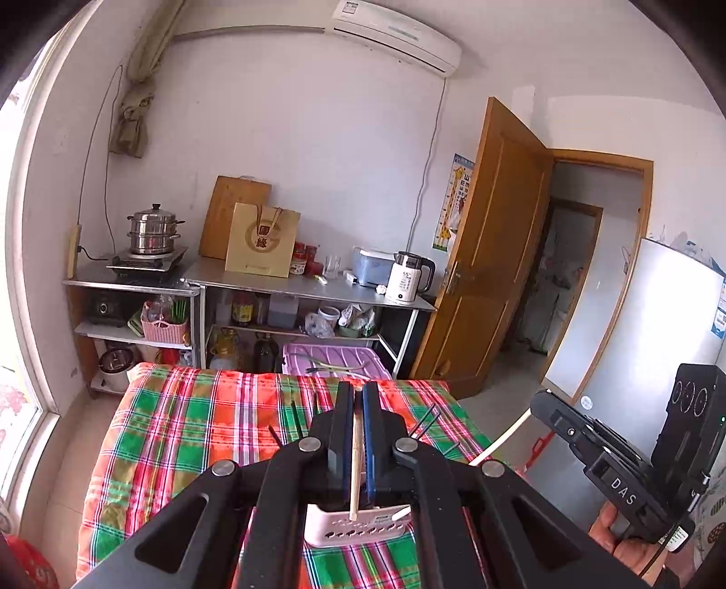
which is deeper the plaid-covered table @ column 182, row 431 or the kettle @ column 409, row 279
kettle
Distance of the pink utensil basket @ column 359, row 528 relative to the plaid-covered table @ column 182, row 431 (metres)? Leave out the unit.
0.33
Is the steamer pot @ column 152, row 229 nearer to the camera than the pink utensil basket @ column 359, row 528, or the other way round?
pink utensil basket
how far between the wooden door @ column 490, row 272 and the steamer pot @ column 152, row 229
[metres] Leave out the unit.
1.78
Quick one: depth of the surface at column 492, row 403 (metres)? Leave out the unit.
2.02
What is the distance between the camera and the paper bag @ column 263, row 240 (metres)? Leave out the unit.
1.18
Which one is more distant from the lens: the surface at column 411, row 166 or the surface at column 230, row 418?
surface at column 411, row 166
